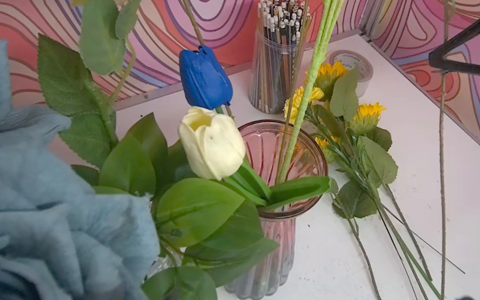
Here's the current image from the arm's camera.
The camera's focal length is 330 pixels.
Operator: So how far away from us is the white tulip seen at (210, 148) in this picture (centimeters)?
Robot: Maybe 18.8 cm.
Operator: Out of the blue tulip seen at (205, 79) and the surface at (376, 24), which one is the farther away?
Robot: That would be the surface at (376, 24).
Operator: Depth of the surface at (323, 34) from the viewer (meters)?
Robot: It's 0.266 m away.
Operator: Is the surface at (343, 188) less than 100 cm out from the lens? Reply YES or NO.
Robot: YES
